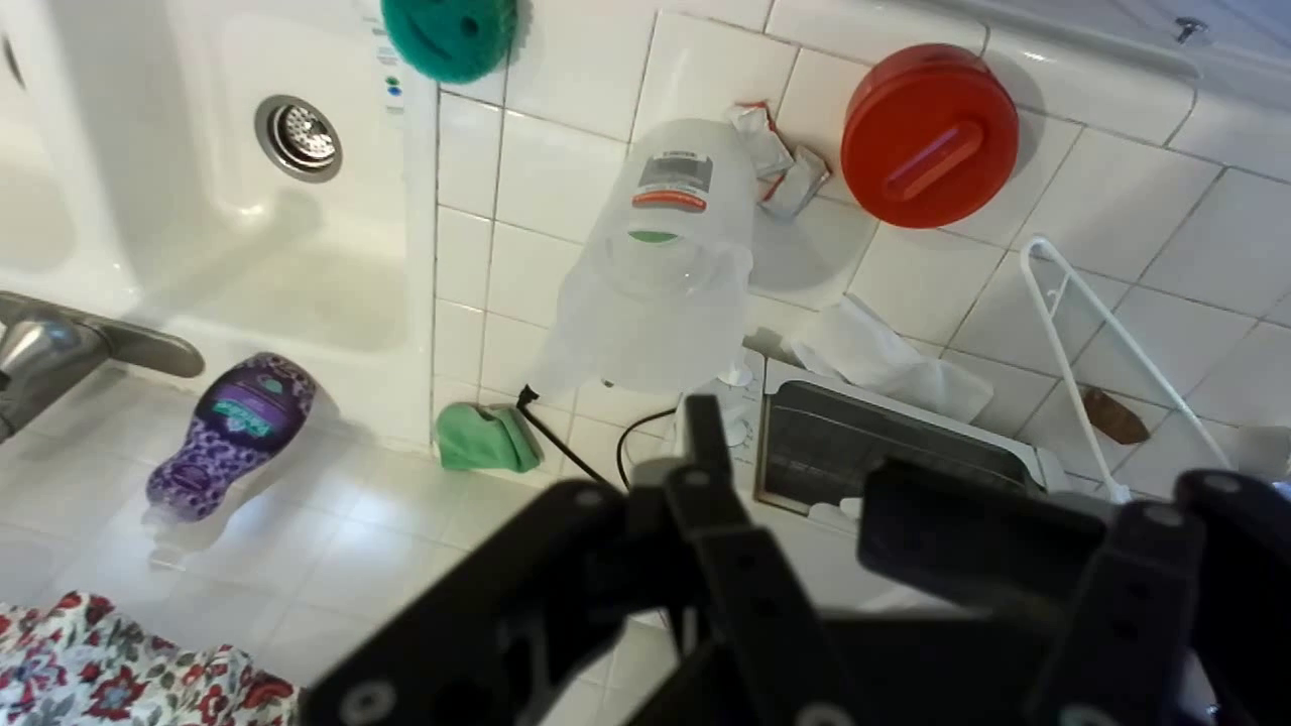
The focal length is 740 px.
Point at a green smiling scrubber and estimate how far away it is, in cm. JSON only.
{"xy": [450, 33], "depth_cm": 56.0}
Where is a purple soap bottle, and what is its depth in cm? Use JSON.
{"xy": [253, 406], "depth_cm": 82.1}
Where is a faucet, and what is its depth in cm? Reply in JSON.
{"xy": [55, 341], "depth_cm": 66.4}
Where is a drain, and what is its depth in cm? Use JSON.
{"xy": [298, 137], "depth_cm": 93.6}
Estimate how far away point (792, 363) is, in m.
0.735
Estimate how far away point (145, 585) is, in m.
0.764
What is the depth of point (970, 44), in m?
0.541
